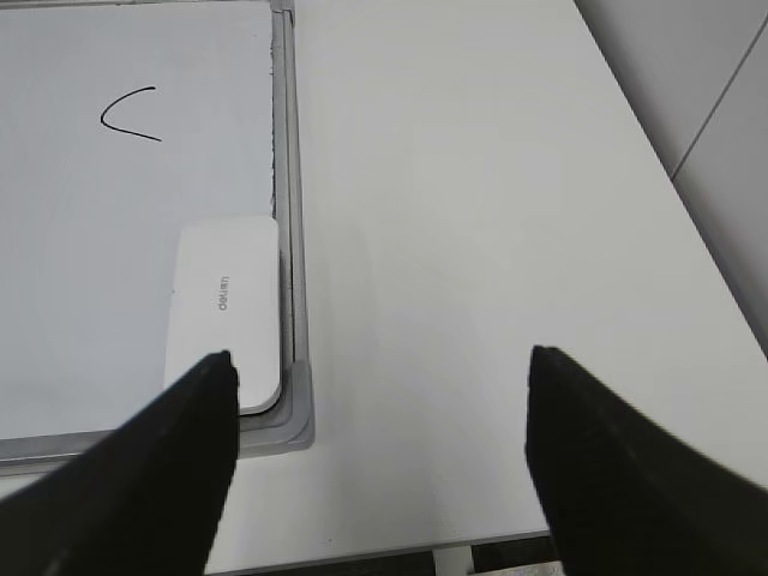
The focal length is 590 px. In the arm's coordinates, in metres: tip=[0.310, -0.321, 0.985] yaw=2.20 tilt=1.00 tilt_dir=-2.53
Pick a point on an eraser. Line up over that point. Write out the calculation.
Eraser: at (227, 310)
Spot straight below the gripper: (358, 544)
Offset right in the image ≈ -0.075 m
Offset up in the image ≈ 0.116 m
Image right, in the arm's axes = (cos(yaw), sin(yaw)) = (cos(2.20), sin(2.20)) = (-0.589, 0.808)
Image up, in the arm's axes = (-sin(yaw), cos(yaw)) = (-0.808, -0.589)
Move = offset right × image right + offset up × image up = -0.075 × (-0.589, 0.808) + 0.116 × (-0.808, -0.589) = (-0.050, -0.129) m
New position = tip + move = (0.310, -0.321) + (-0.050, -0.129) = (0.260, -0.450) m
Distance to move = √((-0.050)² + (-0.129)²) = 0.138 m
Lined up to begin with (within 0.02 m)? 0.138 ≥ 0.02, so no
